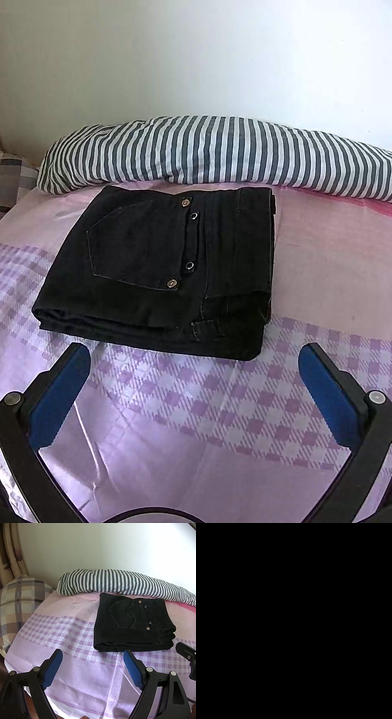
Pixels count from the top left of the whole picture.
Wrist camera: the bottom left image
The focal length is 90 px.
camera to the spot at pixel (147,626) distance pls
Approximately 26.0 cm.
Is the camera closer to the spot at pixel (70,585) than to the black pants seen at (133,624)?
no
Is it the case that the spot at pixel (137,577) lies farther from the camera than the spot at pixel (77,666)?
yes
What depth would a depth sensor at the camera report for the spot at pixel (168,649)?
Estimated at 21.6 cm.
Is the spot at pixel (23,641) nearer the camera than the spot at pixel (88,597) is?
yes
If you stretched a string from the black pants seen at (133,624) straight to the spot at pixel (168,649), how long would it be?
14.4 cm
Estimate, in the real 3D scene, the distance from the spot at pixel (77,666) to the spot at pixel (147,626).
I get 23.2 cm.
